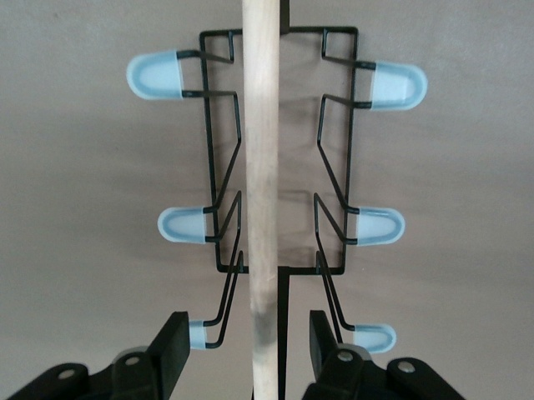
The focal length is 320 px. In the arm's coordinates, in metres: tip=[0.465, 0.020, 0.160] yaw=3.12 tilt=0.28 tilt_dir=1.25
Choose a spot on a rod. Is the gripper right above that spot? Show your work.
Rod: pixel (260, 12)
Spot straight below the gripper: (249, 325)
Gap right in the image ~ 0.010 m
Gap up in the image ~ 0.138 m
Image right, in the arm's axes = (cos(yaw), sin(yaw)) = (cos(3.12), sin(3.12)) = (-1.000, 0.022)
Image up, in the arm's axes = (-sin(yaw), cos(yaw)) = (-0.022, -1.000)
Move = gap right * image right + gap up * image up = 0.010 * (-1.000, 0.022) + 0.138 * (-0.022, -1.000) = (-0.013, -0.138) m
Goal = tip + move = (0.465, 0.020) + (-0.013, -0.138) = (0.452, -0.118) m
Length of the move = sqrt((-0.013)**2 + (-0.138)**2) = 0.139 m
Lined up (within 0.02 m)? 0.139 >= 0.02, so no
